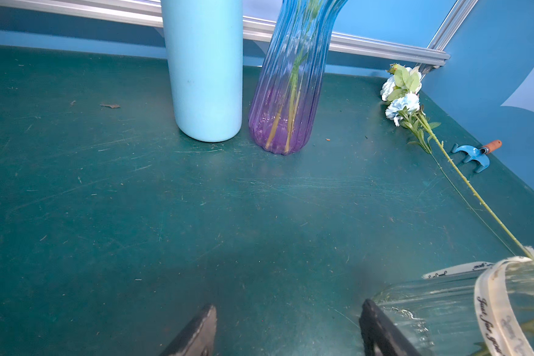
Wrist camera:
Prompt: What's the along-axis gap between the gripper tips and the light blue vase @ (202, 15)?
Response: ~177 millimeters

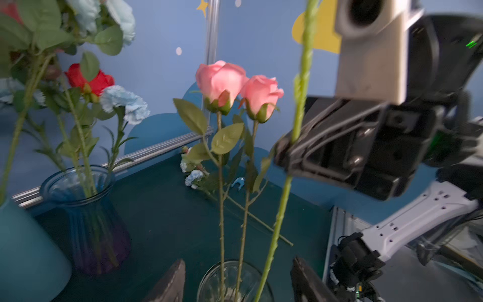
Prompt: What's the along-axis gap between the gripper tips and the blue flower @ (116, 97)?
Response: ~227 millimeters

